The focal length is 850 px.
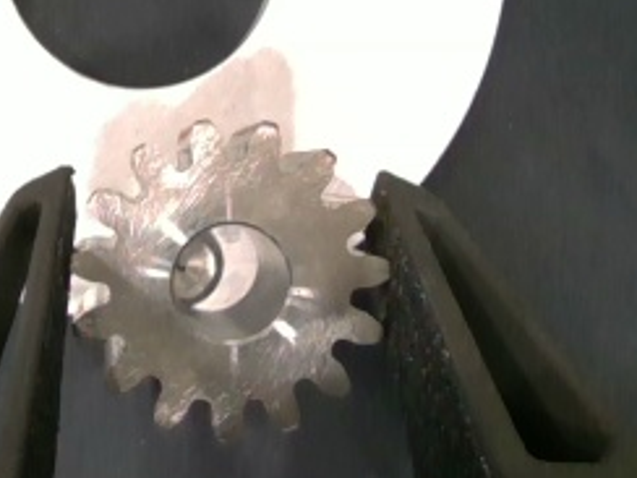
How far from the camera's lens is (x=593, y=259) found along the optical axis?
0.193 meters

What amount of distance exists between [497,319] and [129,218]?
0.046m

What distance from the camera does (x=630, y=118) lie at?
190 millimetres

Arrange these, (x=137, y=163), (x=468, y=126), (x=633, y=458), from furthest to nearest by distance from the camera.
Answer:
(x=468, y=126) → (x=137, y=163) → (x=633, y=458)

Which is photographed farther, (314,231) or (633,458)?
(314,231)

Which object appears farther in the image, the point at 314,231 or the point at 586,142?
the point at 586,142

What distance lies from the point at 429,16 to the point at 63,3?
0.227ft

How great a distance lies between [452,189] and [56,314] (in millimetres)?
105

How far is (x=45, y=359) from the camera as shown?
0.087 metres

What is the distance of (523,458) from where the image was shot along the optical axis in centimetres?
8.3

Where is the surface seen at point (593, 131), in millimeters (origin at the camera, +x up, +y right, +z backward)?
(22, 55, -189)

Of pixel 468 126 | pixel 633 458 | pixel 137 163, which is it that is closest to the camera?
pixel 633 458

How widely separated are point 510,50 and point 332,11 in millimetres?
40

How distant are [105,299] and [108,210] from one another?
0.041ft

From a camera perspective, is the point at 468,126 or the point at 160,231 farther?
the point at 468,126

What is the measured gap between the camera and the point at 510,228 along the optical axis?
187mm

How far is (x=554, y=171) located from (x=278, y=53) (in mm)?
65

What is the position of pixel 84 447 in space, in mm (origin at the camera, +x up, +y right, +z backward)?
(-43, -47, -167)

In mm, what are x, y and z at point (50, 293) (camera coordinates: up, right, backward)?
(-6, -30, -93)

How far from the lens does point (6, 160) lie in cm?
14.9

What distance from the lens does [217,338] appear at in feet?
0.375

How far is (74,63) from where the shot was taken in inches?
6.08

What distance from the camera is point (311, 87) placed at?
163 mm
